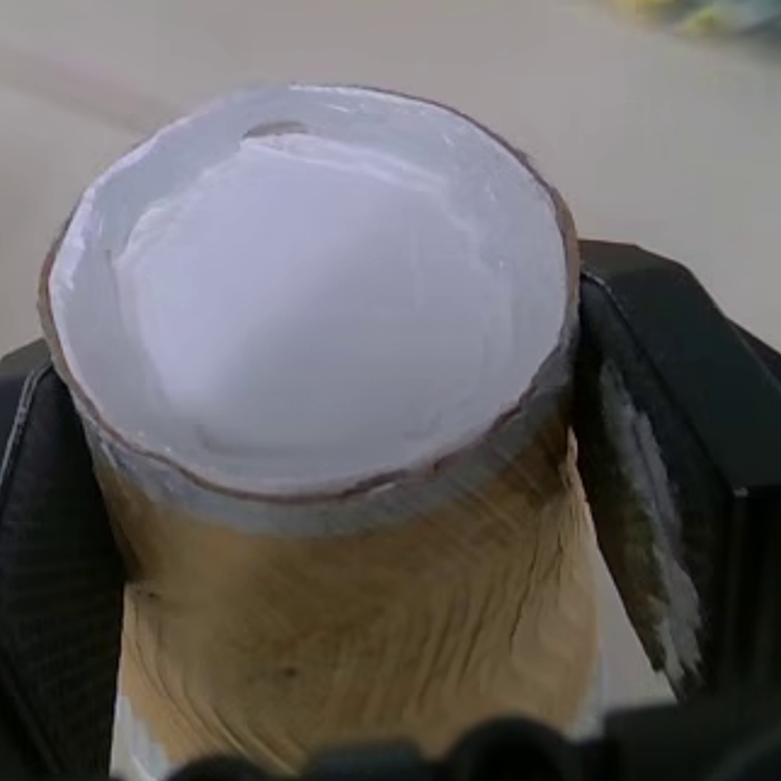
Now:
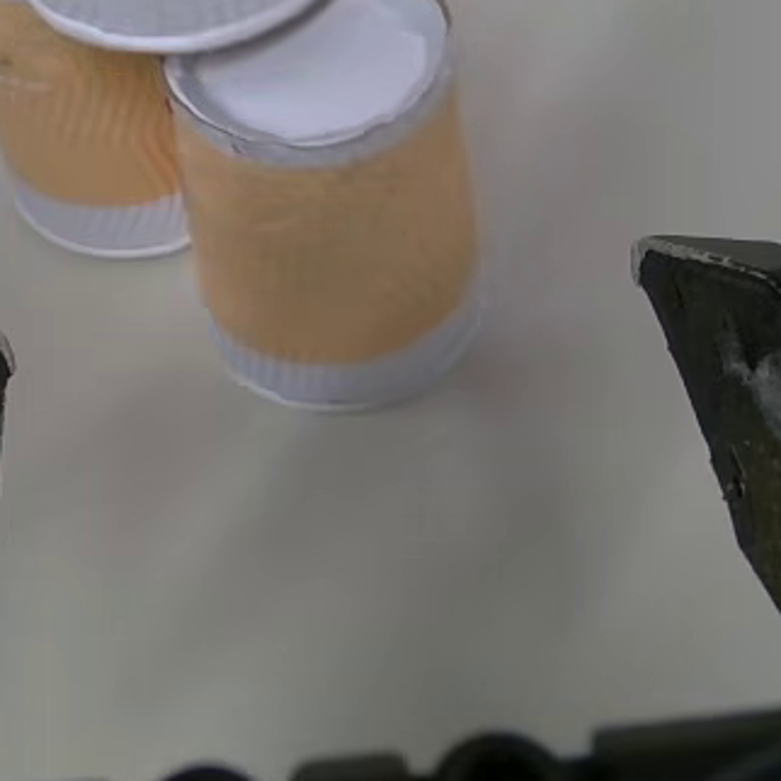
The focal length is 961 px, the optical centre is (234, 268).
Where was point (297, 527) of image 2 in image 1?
out of view
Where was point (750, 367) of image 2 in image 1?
on the gripper
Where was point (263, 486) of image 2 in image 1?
out of view
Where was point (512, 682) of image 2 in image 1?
out of view
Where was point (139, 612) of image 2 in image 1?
out of view
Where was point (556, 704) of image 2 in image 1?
out of view
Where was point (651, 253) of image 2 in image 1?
on the gripper
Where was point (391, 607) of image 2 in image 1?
out of view
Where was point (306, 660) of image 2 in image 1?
out of view
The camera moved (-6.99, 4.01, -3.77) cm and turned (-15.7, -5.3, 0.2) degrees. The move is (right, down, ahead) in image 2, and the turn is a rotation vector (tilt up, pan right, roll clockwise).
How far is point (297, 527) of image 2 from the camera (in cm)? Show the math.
Same point in image 1: out of view, so can't triangulate
Estimated depth ≈ 20.1 cm
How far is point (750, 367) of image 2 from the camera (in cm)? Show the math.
Same point in image 1: it moves with the camera, so can't triangulate
Estimated depth ≈ 8.0 cm
